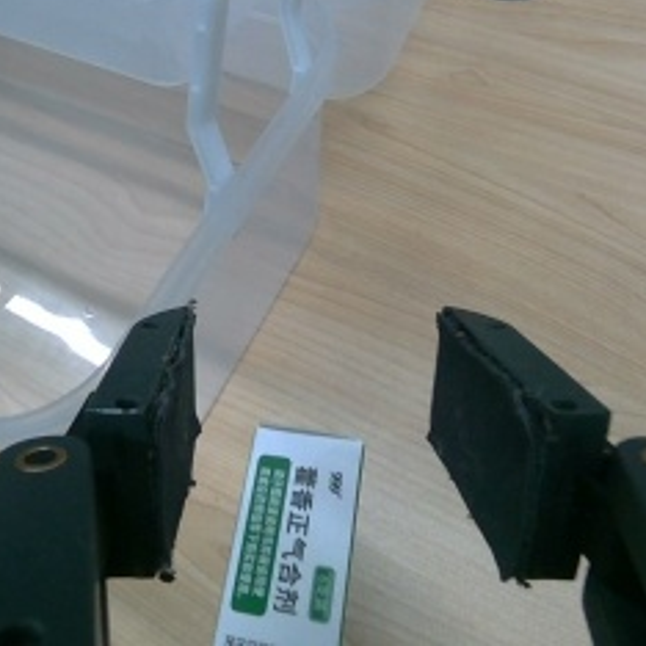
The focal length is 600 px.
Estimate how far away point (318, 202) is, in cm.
29.3
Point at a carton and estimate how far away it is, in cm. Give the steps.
Pixel: (296, 536)
Endpoints: (236, 534), (353, 552)
Span in the image = √((353 − 236)² + (552 − 534)²) = 118 px
Physical span ≈ 2.7 cm
Distance from the camera = focal length × physical span ÷ span in the image = 600 × 2.7 ÷ 118 = 13.7 cm
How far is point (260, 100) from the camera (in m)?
0.342
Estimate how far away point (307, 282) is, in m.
0.282
